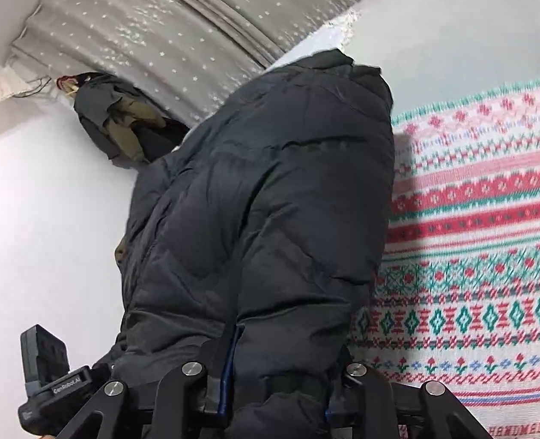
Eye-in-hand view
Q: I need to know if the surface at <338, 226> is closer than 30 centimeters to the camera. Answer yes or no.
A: Yes
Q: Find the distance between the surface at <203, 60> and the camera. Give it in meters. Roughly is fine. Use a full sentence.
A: The estimated depth of the surface at <203, 60> from the camera is 1.80 meters.
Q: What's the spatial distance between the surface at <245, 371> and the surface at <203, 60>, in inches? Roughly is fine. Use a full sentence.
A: As the crow flies, the surface at <245, 371> to the surface at <203, 60> is 88 inches.
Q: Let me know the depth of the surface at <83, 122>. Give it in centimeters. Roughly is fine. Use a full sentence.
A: Measured from the camera, the surface at <83, 122> is 157 centimeters away.
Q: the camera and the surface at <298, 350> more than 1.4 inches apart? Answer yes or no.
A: Yes
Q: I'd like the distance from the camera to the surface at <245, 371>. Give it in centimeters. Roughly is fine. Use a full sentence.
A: From where the picture was taken, the surface at <245, 371> is about 7 centimeters away.
